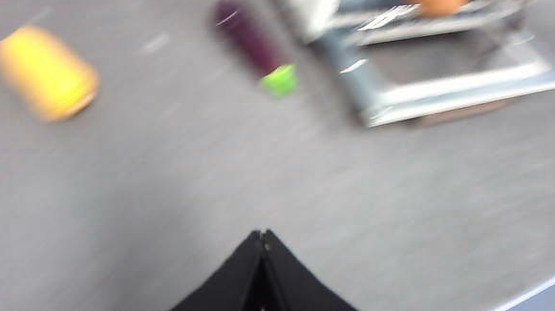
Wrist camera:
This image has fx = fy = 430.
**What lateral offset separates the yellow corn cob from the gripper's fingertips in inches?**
left by 8.2 in

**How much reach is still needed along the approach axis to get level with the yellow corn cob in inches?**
~13.1 in

